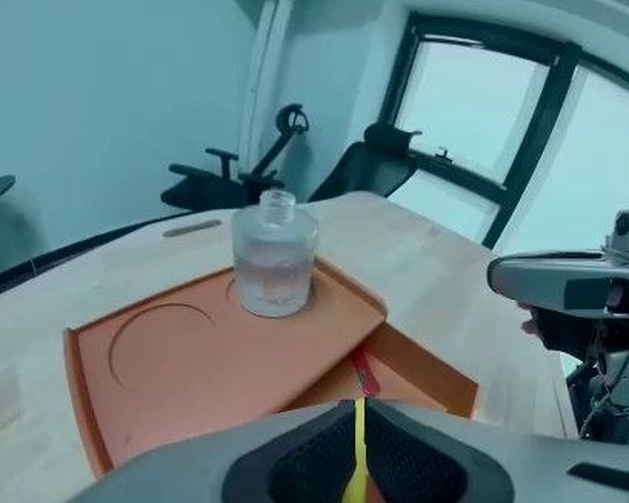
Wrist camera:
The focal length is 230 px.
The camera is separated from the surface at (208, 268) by 0.35 m.
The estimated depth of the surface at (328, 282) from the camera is 0.24 m.
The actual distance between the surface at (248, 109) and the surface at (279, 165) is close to 0.45 m.
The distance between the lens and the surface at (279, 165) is 1.76 m.
